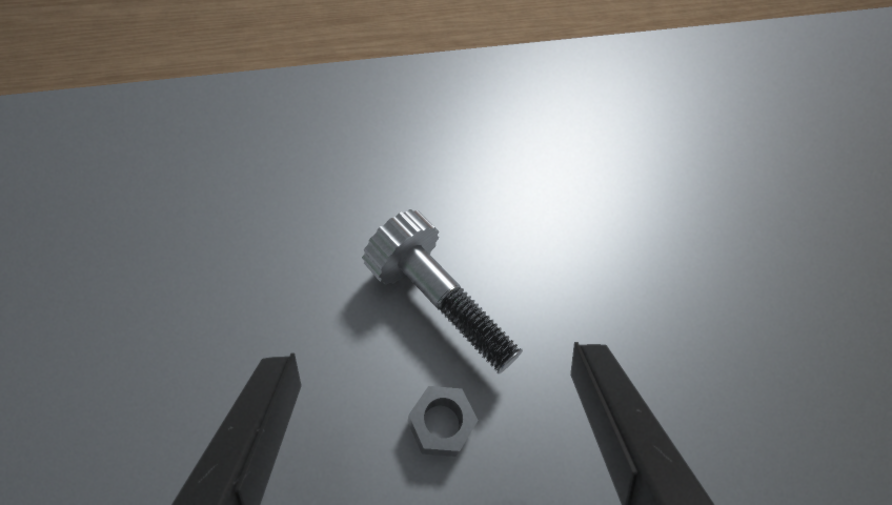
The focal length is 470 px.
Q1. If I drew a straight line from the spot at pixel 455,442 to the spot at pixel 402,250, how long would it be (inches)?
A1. 2.2

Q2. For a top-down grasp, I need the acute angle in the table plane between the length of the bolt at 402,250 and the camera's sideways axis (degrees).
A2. 48

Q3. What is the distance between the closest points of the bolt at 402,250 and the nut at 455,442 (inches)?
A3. 0.4

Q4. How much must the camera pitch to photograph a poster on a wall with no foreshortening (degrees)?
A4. 57

